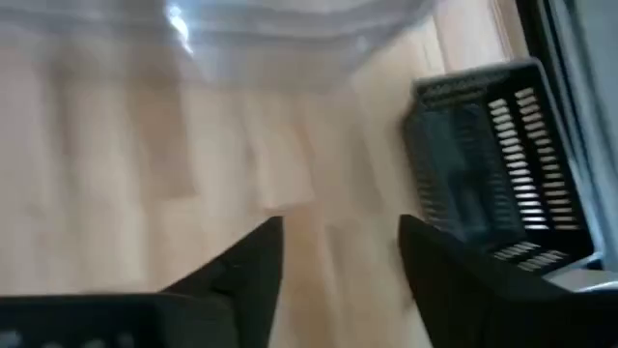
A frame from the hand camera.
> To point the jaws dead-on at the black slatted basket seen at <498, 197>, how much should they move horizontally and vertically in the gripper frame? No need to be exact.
0.15 metres to the right, 0.06 metres down
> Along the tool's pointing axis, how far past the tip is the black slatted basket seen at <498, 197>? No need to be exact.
0.15 metres
